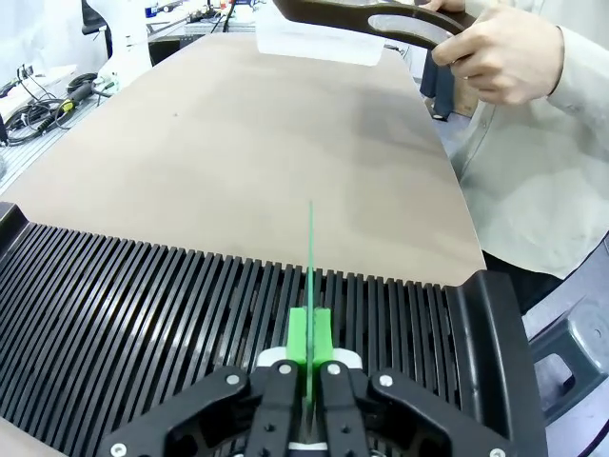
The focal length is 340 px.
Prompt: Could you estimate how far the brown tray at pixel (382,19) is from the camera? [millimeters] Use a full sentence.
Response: The estimated depth of the brown tray at pixel (382,19) from the camera is 249mm.

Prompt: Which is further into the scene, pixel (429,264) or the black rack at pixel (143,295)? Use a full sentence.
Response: Of the pair pixel (429,264) and the black rack at pixel (143,295), the one farther out is pixel (429,264).

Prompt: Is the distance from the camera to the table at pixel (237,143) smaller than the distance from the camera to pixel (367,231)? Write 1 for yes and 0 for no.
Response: 0

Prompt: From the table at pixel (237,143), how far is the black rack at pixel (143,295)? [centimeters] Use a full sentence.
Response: Measured in 3D, the distance from the table at pixel (237,143) to the black rack at pixel (143,295) is 25.8cm.

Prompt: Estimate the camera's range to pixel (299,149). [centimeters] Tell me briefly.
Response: The camera sees pixel (299,149) at a depth of 42.0cm.

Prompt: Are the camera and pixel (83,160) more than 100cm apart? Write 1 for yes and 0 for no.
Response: 0

